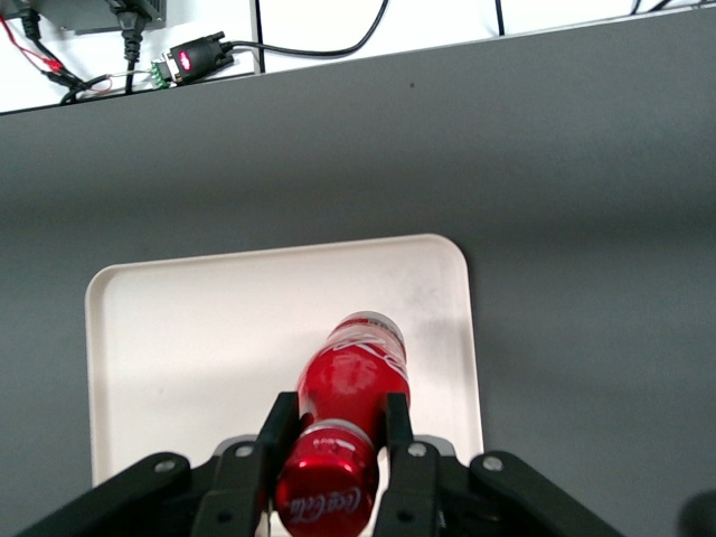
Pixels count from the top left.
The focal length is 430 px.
### Which is the closer of the two, the glossy red coke bottle at pixel column 356, row 386 or the point at column 474, row 57?
A. the point at column 474, row 57
B. the glossy red coke bottle at pixel column 356, row 386
B.

### Which is the closer of the two, the point at column 408, row 433 or the tray at pixel column 180, row 348?
A. the tray at pixel column 180, row 348
B. the point at column 408, row 433
B.

### Which is further off, the point at column 667, row 26 or the point at column 28, row 134?
A. the point at column 667, row 26
B. the point at column 28, row 134
B.

### How far from the glossy red coke bottle at pixel column 356, row 386 is the tray at pixel column 180, row 348?
A. 518 mm
B. 1302 mm
C. 326 mm
D. 821 mm
C.

### How far is the point at column 187, row 224 located from the point at column 77, row 284?
A. 217 mm
B. 133 mm
B.

